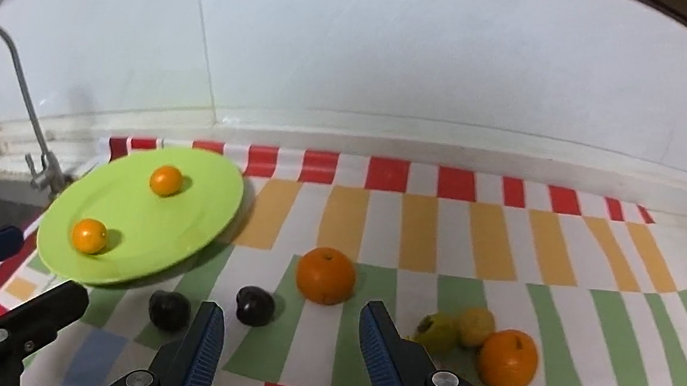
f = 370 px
farthest of the green fruit at 475,324 and the green plate: green plate
the large orange at 323,271 width (real) (cm): 4
dist the green plate at 152,233 to the large orange at 323,271 (cm): 17
